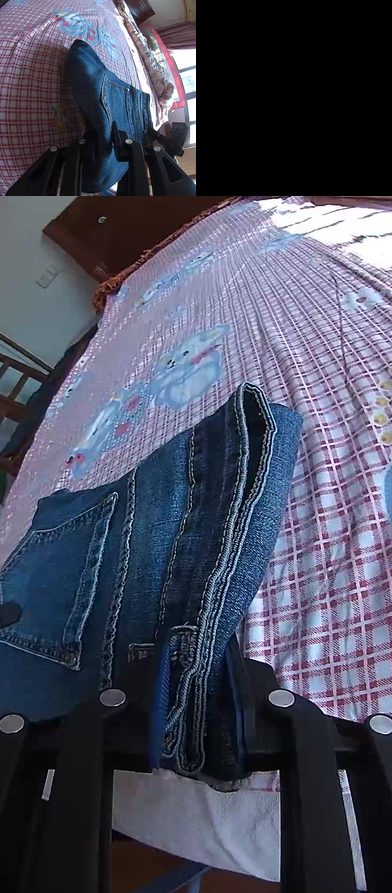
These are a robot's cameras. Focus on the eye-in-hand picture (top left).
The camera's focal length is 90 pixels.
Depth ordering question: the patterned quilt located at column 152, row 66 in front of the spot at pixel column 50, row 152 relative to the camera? Nope.
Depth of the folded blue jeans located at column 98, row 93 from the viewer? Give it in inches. 4.2 in.
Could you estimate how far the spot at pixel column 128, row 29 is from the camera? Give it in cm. 72.5 cm.
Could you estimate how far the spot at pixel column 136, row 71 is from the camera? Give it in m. 0.450 m.
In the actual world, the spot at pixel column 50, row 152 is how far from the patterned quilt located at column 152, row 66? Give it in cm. 83.0 cm.
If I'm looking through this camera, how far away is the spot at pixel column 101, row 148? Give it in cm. 8.7 cm.
